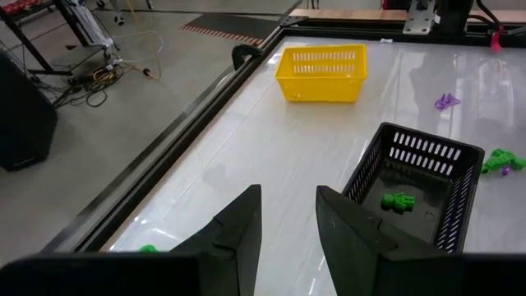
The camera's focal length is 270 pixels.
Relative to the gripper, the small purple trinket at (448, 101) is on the right.
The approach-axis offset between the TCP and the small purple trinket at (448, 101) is 0.330 meters.
